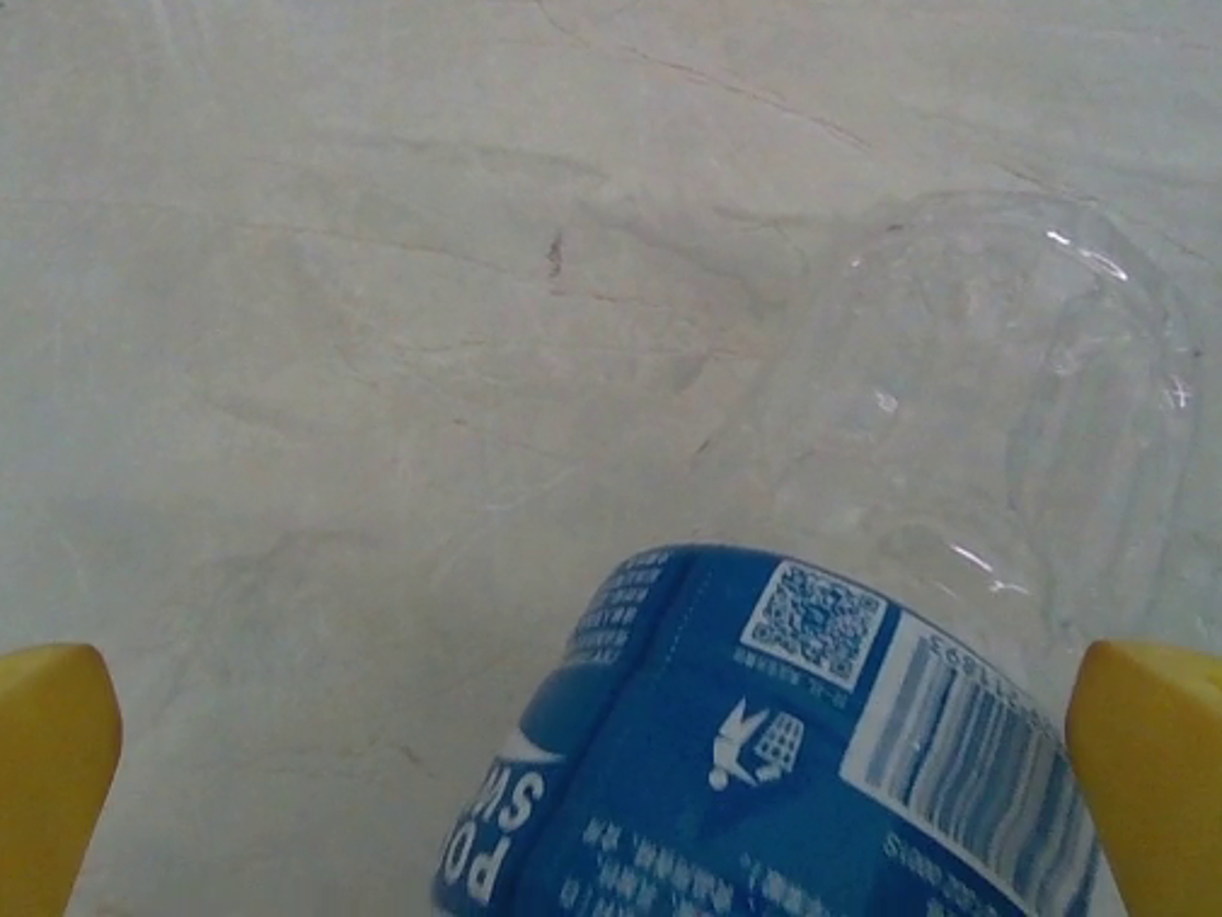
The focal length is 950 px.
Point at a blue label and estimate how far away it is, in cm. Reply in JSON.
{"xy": [756, 736], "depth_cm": 8.8}
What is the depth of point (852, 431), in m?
0.184
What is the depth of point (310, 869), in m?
0.136
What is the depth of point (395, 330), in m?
0.199
